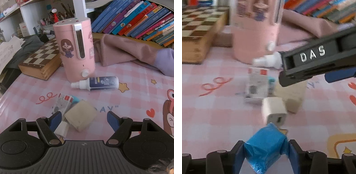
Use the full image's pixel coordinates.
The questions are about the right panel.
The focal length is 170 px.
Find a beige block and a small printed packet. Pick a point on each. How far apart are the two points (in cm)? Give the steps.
Beige block: pixel (294, 94), depth ~ 23.0 cm
Small printed packet: pixel (256, 87), depth ~ 23.7 cm
Offset in the image plane ~ 5.4 cm
Depth offset = 23.7 - 23.0 = 0.7 cm
Distance = sqrt(offset in the image plane**2 + depth offset**2) = sqrt(5.4**2 + 0.7**2) = 5.4 cm
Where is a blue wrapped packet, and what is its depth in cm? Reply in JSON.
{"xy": [265, 148], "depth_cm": 12.8}
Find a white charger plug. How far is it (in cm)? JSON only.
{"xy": [275, 111], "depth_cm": 20.4}
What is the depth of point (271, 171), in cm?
17.4
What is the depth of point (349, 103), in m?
0.279
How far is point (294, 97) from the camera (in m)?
0.227
